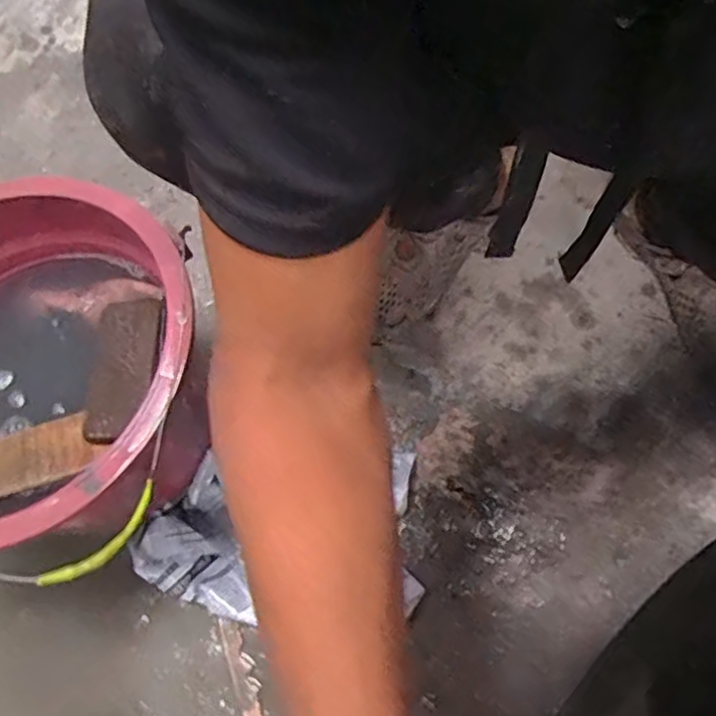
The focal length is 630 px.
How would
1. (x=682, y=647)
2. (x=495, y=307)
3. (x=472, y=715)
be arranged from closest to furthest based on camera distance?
(x=682, y=647), (x=472, y=715), (x=495, y=307)

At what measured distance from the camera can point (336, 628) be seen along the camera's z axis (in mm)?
257

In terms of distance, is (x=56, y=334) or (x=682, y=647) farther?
(x=56, y=334)

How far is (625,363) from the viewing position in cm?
61.5

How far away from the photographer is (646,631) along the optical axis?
35.9 cm

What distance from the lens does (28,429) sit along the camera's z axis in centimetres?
49.5

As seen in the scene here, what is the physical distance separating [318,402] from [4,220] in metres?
0.39

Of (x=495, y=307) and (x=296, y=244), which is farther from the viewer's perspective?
(x=495, y=307)

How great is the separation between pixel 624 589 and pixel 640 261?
1.047 ft

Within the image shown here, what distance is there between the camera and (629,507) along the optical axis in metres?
0.56

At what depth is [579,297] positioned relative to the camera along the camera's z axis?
2.122 feet

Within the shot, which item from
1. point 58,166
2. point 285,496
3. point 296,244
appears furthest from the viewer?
point 58,166

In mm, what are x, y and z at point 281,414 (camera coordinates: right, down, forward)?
(-32, 24, 263)

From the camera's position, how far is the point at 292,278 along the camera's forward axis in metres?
0.24

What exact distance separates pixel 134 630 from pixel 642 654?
1.396ft

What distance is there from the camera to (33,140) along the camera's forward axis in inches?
31.53

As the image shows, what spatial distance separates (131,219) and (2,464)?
0.21 m

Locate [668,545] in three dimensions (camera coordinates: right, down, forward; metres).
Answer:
(0.268, 0.162, 0.547)

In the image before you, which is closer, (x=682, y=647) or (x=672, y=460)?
(x=682, y=647)

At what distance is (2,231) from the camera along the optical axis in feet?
1.70

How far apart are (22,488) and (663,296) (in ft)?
1.98

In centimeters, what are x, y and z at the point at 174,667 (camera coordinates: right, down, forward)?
(-16.0, 27.0, 55.3)

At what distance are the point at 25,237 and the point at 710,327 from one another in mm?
604
